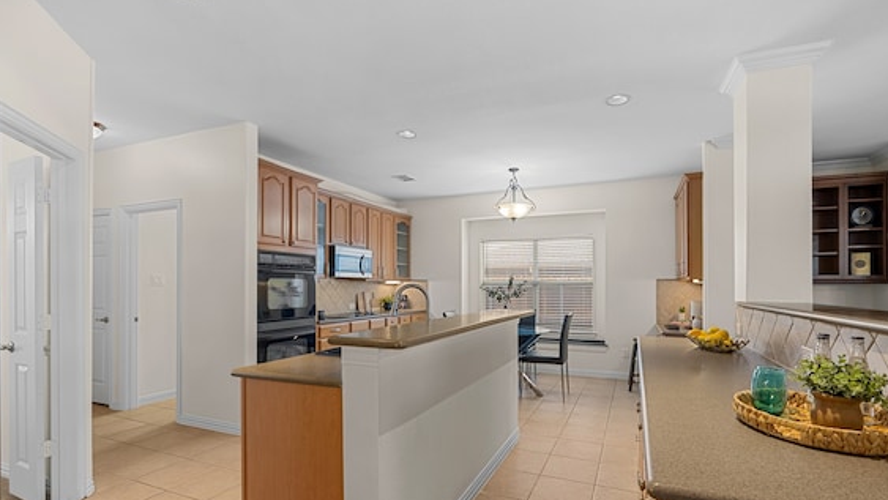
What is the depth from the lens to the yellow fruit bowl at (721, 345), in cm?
234.0
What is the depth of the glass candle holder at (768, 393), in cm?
117.4
